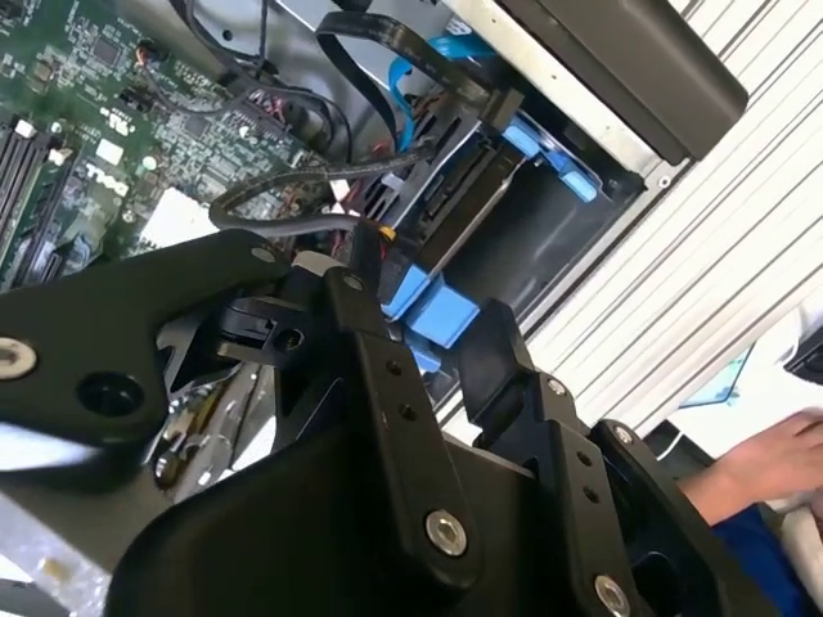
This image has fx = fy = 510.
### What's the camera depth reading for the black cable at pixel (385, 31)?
Roughly 14.5 cm

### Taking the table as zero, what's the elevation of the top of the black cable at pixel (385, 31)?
Roughly 18.3 cm

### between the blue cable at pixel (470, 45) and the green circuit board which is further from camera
The green circuit board

